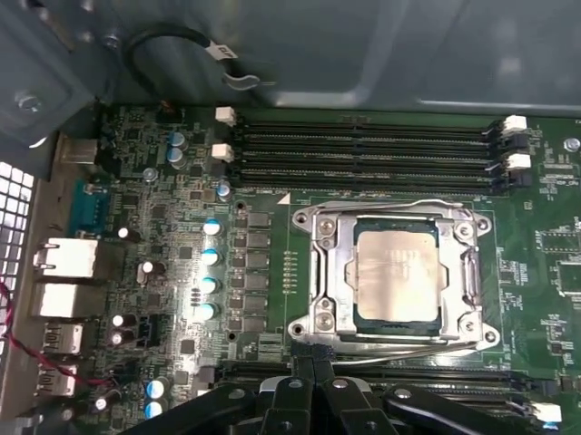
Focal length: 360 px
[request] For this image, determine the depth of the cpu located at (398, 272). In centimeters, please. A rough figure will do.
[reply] 18cm
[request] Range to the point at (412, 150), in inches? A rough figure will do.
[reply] 8in
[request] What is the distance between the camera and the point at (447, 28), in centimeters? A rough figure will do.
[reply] 14cm
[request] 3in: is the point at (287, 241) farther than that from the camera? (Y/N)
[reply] Y
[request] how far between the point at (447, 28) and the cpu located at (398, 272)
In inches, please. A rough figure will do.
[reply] 4in
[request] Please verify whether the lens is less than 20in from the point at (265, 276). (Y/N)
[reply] Y
